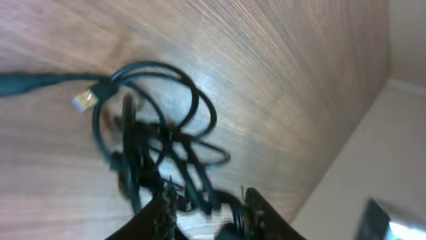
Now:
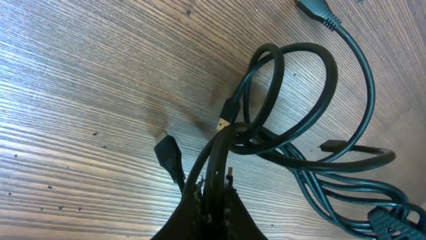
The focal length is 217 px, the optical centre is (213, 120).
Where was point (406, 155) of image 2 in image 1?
[295, 137]
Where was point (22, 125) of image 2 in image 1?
out of view
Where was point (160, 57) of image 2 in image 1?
out of view
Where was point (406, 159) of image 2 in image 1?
[296, 140]
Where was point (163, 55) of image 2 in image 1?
out of view
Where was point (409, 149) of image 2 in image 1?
[296, 131]
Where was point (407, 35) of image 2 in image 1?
[255, 19]
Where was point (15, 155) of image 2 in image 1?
out of view
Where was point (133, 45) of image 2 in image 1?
out of view
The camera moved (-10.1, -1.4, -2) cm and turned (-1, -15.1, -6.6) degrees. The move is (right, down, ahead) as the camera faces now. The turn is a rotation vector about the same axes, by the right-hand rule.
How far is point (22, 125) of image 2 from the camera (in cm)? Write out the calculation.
In image 1: out of view, so can't triangulate
Depth ≈ 15.9 cm
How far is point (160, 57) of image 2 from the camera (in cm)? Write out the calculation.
In image 1: out of view, so can't triangulate
Depth ≈ 16.9 cm
